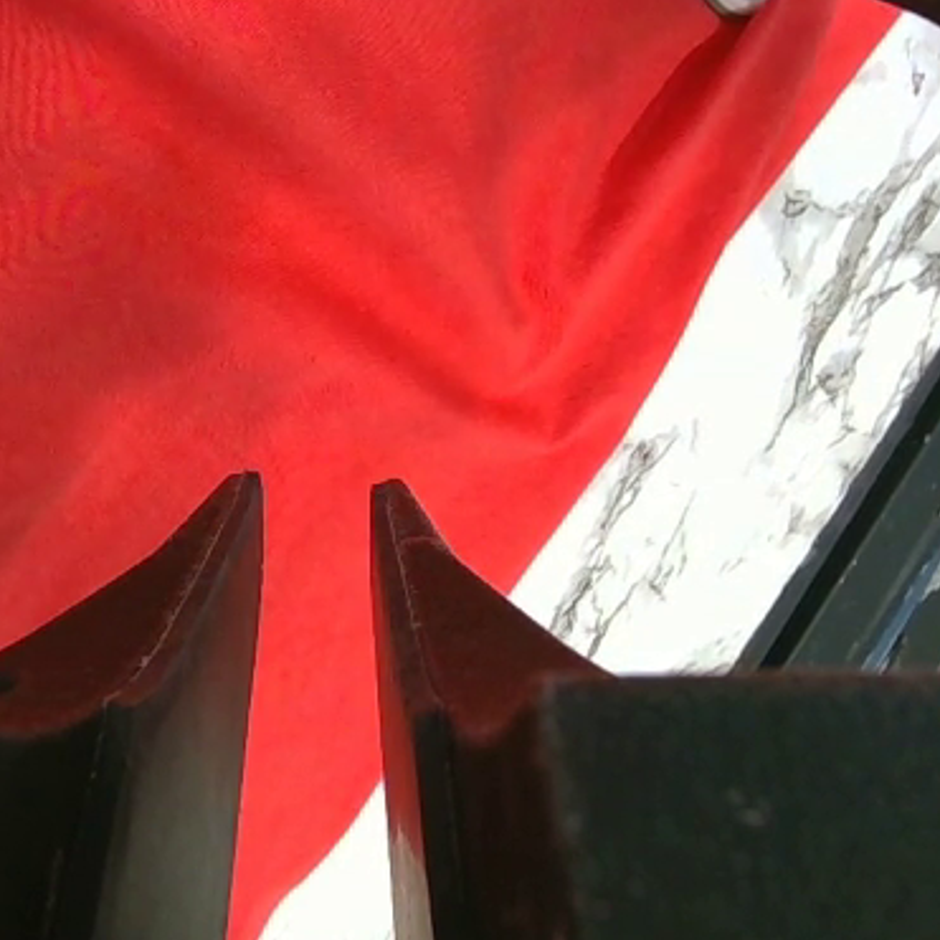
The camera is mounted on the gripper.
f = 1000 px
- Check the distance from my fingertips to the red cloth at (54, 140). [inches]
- 2.7 in.
